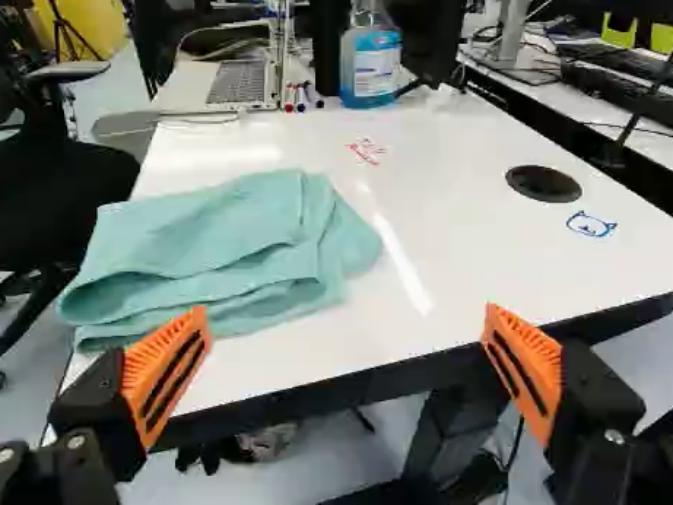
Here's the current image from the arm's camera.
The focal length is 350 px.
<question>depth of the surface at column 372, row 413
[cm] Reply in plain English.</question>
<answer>The estimated depth of the surface at column 372, row 413 from the camera is 99.2 cm.</answer>
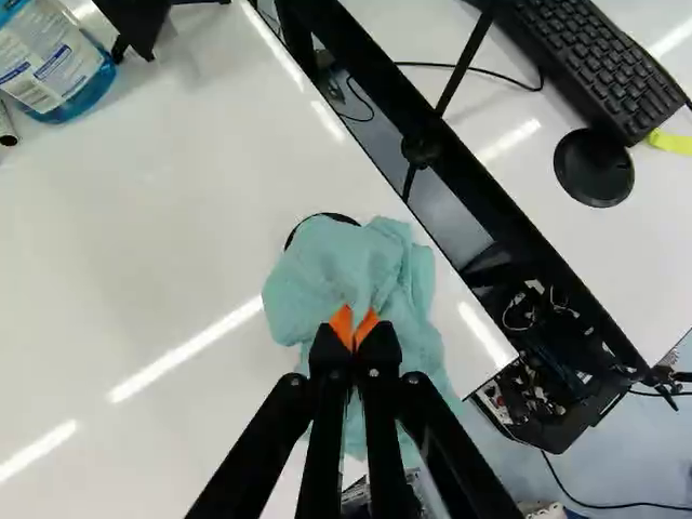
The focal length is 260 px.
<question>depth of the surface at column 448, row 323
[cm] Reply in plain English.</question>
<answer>The estimated depth of the surface at column 448, row 323 from the camera is 25.0 cm.</answer>
